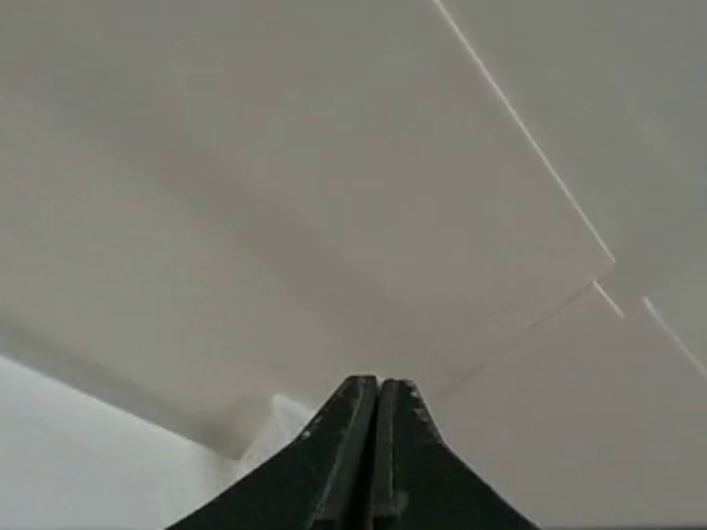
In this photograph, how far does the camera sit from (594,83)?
2.969 ft

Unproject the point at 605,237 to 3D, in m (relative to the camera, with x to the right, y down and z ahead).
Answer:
(0.345, -0.038, 1.083)

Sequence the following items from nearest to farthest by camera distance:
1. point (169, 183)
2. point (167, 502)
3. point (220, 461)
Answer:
point (169, 183) → point (167, 502) → point (220, 461)

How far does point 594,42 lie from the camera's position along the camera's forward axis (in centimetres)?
86.9

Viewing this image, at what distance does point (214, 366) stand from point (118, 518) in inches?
9.25

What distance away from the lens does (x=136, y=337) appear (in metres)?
0.89

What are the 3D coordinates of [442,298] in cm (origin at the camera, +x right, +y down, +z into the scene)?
(11.3, 4.3, 100.5)

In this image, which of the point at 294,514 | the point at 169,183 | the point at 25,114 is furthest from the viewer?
the point at 169,183

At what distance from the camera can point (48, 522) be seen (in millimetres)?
691

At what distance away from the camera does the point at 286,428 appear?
3.210 feet

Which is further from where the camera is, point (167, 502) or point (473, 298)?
point (473, 298)

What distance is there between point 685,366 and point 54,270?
2.404 feet

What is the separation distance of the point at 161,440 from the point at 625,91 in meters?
0.67

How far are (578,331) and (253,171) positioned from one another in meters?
0.52

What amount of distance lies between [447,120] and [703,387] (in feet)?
1.50

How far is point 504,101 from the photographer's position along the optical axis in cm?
84.2

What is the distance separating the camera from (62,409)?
32.04 inches

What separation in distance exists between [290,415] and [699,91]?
0.64m

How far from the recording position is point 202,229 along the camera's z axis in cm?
82.1

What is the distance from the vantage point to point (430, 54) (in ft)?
2.52

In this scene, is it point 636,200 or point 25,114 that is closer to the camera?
point 25,114

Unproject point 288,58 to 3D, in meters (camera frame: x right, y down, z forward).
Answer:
(-0.057, -0.183, 0.727)

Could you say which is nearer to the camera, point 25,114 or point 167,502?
point 25,114
